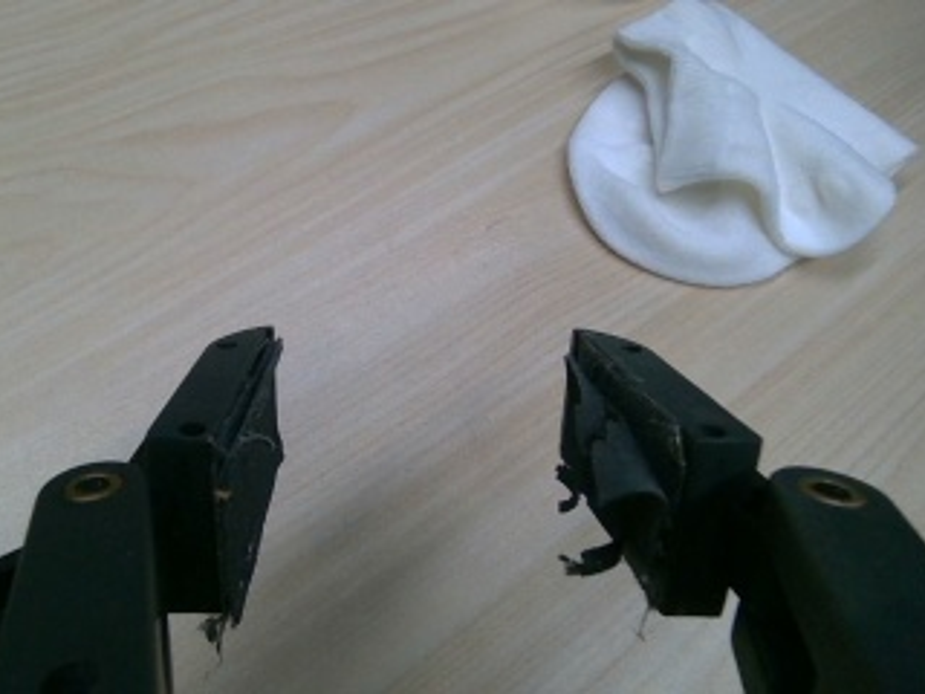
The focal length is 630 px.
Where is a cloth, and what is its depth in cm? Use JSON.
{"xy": [732, 163], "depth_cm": 17.0}
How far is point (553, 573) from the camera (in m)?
0.128
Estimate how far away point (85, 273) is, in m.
0.153
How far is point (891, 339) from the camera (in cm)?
16.6
